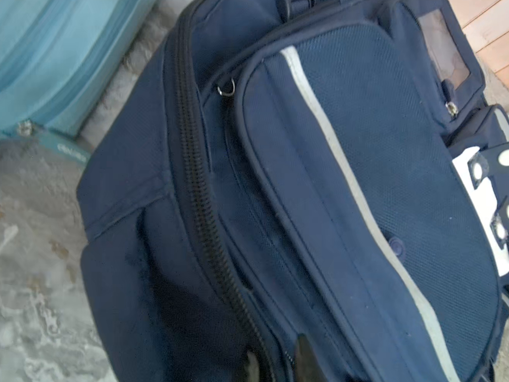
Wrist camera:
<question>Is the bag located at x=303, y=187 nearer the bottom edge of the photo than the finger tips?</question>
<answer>no</answer>
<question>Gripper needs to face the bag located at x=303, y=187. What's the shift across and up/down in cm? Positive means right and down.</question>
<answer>(1.3, -3.9)</answer>
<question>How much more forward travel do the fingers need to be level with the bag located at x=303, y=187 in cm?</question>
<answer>4.8</answer>
